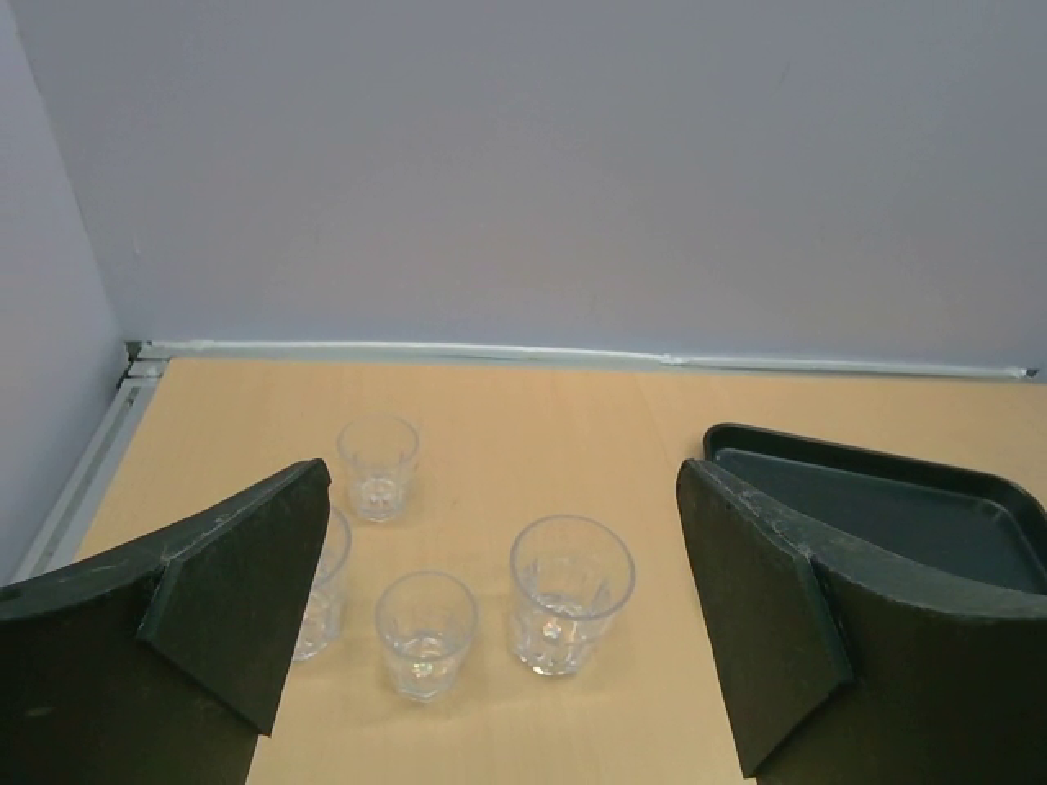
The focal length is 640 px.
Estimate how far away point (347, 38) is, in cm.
53.5
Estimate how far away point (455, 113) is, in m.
0.585
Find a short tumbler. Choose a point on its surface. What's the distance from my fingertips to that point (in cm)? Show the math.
Where the fingertips would meet: at (502, 472), depth: about 14.9 cm
Short tumbler: at (573, 565), depth: about 47.3 cm
Forward = object depth - fingertip depth = 47.3 - 14.9 = 32.4 cm
Right of the fingertips: about 3.9 cm
Down from the fingertips: about 10.4 cm
Straight-line distance = sqrt(forward^2 + right^2 + down^2) = sqrt(32.4^2 + 3.9^2 + 10.4^2) = 34.3 cm
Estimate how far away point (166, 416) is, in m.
0.599
